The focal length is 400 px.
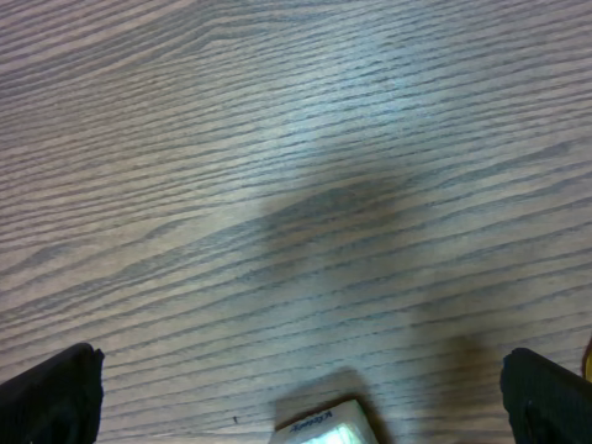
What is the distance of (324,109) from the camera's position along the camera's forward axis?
0.188 meters

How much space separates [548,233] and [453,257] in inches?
1.72

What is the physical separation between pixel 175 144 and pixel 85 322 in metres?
0.113

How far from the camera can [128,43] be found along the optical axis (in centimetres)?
19.9

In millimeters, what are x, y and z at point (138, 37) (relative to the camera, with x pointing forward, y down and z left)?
(197, -90, 77)

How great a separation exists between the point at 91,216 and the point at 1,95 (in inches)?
3.09

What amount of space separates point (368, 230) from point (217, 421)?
136 mm

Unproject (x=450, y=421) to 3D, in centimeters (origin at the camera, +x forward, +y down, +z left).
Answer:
(20.1, 10.2, -7.9)

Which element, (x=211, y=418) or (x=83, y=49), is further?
(x=211, y=418)

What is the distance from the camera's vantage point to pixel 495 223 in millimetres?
182

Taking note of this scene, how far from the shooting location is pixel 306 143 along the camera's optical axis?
19.1cm

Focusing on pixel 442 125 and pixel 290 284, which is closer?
pixel 442 125

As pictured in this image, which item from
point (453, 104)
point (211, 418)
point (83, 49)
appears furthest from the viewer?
point (211, 418)

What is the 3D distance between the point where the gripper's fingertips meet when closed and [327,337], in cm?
11.3

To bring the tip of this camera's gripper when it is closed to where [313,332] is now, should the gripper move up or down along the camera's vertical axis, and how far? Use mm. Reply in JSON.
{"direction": "down", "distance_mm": 22}

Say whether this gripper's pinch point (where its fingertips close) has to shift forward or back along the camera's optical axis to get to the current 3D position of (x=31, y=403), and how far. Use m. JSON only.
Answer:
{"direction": "back", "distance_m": 0.022}

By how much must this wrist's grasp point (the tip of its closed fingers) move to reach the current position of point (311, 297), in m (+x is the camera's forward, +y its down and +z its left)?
(0.108, 0.004, -0.004)

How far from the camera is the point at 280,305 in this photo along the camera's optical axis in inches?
8.12

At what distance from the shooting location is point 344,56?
0.598 feet

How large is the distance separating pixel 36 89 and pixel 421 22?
7.65 inches

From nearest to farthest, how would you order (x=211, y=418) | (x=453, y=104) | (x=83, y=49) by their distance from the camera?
1. (x=453, y=104)
2. (x=83, y=49)
3. (x=211, y=418)

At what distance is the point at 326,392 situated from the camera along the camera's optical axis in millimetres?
210

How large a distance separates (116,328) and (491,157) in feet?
0.699

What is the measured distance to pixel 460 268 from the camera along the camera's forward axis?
7.41 inches

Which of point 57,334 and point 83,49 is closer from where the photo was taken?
point 83,49

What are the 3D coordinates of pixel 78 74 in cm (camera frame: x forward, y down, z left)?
(20.5, -7.5, 11.0)

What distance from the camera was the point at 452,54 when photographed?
17.5 cm
